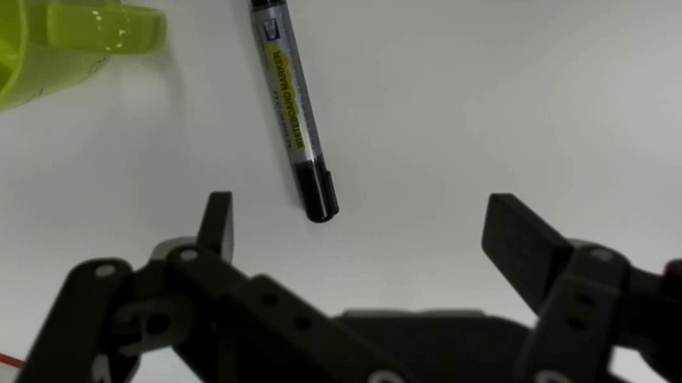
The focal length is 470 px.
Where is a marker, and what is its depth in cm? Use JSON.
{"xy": [269, 7], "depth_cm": 23.3}
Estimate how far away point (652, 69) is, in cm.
24.8
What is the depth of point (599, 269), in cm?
11.0
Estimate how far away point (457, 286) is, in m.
0.293
